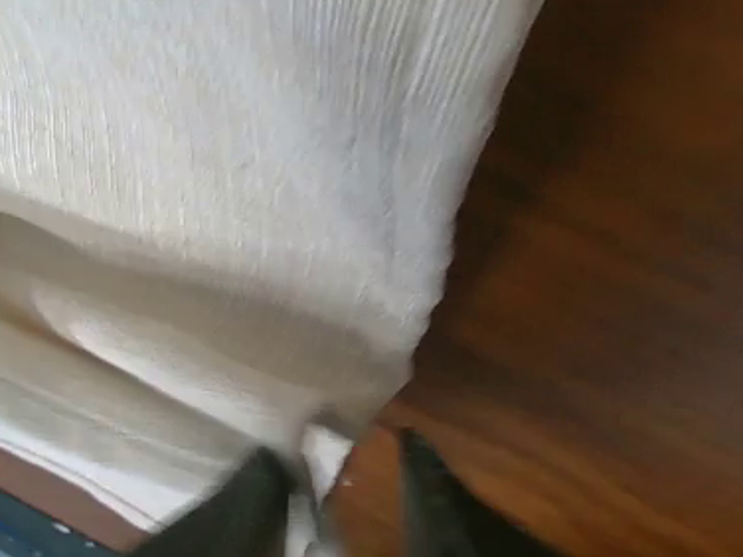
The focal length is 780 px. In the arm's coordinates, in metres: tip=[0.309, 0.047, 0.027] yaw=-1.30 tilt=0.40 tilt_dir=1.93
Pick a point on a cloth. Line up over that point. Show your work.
Cloth: pixel (91, 149)
Going straight down, the gripper lands at: (364, 400)
Offset right in the picture ≈ -0.048 m
Offset up in the picture ≈ 0.048 m
Picture right, in the arm's axes = (cos(yaw), sin(yaw)) = (cos(-1.30), sin(-1.30)) = (0.267, -0.964)
Picture up, in the arm's axes = (-sin(yaw), cos(yaw)) = (0.964, 0.267)
Move = offset right × picture right + offset up × picture up = -0.048 × (0.267, -0.964) + 0.048 × (0.964, 0.267) = (0.033, 0.059) m
Goal = tip + move = (0.309, 0.047) + (0.033, 0.059) = (0.342, 0.106) m
Length of the move = √(0.033² + 0.059²) = 0.068 m
Lined up before moving (within 0.02 m)? 0.068 ≥ 0.02, so no
